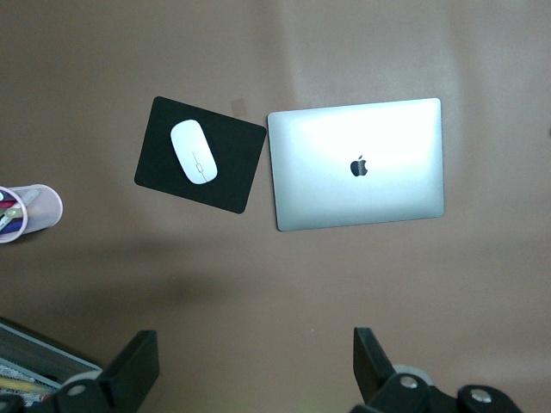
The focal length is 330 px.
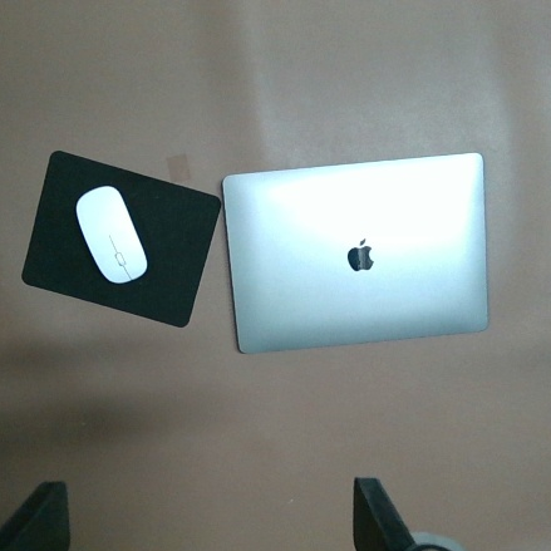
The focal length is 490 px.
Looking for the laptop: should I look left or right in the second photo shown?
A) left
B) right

B)

